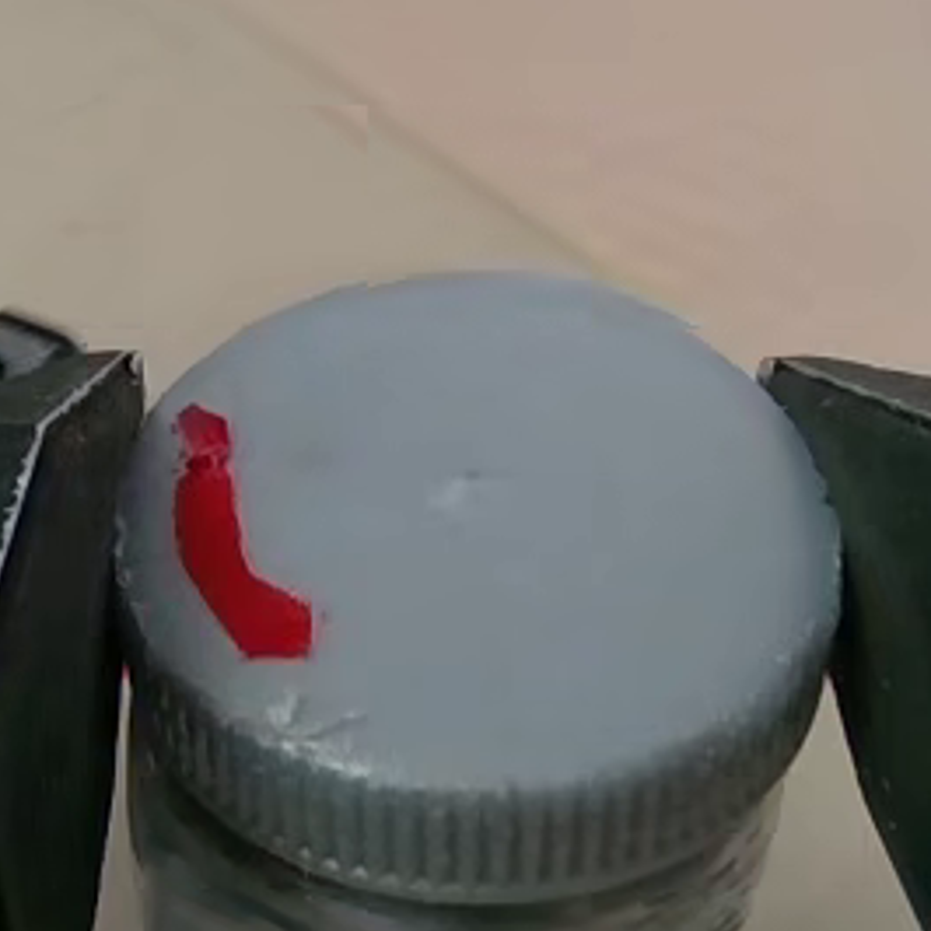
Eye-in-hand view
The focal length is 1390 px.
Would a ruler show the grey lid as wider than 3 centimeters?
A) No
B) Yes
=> B
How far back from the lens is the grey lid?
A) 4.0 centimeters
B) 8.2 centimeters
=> B
